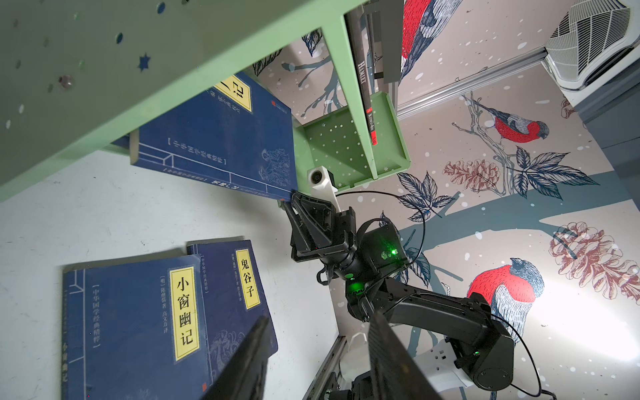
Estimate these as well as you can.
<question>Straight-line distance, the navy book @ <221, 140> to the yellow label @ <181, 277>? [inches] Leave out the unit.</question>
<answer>7.4</answer>
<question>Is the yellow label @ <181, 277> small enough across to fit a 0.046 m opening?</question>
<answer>yes</answer>
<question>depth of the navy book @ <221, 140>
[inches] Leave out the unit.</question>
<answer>7.5</answer>
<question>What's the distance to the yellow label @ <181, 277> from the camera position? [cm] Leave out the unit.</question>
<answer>28.1</answer>
